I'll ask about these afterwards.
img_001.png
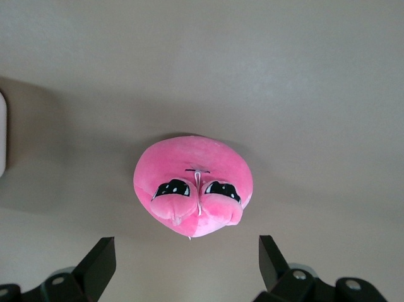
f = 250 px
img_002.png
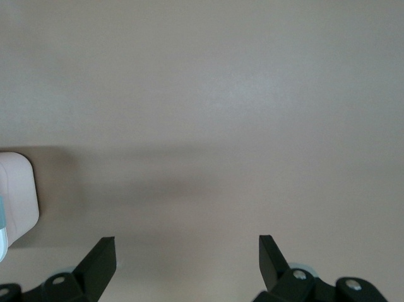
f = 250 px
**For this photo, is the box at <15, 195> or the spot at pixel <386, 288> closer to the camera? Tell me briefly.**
That would be the box at <15, 195>.

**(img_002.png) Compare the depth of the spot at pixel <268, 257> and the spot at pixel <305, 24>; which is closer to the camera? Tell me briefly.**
It's the spot at pixel <268, 257>.

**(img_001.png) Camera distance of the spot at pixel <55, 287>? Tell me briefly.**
I'd estimate 9.9 centimetres.

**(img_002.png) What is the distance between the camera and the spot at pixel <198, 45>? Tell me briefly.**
Its depth is about 53.4 centimetres.

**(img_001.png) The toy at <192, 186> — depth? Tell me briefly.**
Its depth is about 29.9 centimetres.

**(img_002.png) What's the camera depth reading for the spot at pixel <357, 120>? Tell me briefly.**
The camera is 54.8 centimetres from the spot at pixel <357, 120>.

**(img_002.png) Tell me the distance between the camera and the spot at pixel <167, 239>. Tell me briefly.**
About 60.3 centimetres from the camera.

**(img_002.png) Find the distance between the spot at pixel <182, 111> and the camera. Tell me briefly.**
Depth: 55.6 centimetres.

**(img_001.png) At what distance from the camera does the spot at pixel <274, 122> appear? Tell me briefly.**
Close to 43.2 centimetres.

